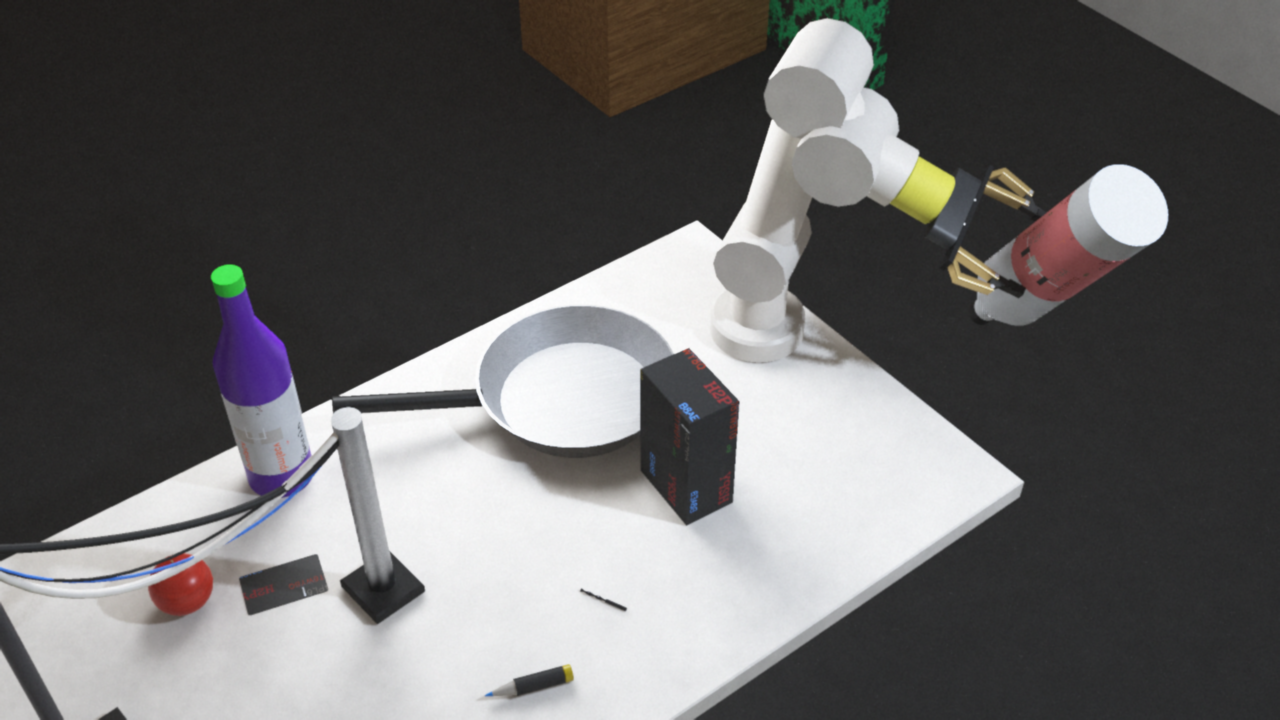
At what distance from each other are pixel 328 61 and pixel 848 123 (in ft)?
8.436

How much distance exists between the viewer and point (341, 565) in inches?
59.95

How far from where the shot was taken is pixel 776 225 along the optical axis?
5.289 feet

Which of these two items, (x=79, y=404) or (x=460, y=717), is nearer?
(x=460, y=717)

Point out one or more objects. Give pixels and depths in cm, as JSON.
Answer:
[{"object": "pan", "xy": [552, 380], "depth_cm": 171.7}, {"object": "marker", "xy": [535, 681], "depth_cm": 139.9}]

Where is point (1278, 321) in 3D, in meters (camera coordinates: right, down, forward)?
(1.369, -0.083, 3.020)

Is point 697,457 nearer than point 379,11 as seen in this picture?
Yes

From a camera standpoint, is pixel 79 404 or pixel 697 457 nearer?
pixel 697 457

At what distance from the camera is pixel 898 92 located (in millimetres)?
3645

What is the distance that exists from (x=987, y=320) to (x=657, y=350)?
1.294 feet

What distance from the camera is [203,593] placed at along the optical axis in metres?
1.454

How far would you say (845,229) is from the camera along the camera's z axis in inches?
127.81

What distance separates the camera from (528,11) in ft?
12.043

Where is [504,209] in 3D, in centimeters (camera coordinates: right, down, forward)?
(-31.8, -35.3, 330.3)

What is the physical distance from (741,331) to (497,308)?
4.579ft

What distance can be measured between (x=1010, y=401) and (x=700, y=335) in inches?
50.11

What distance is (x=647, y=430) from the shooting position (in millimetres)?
1551

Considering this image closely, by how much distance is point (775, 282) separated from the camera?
1.649m
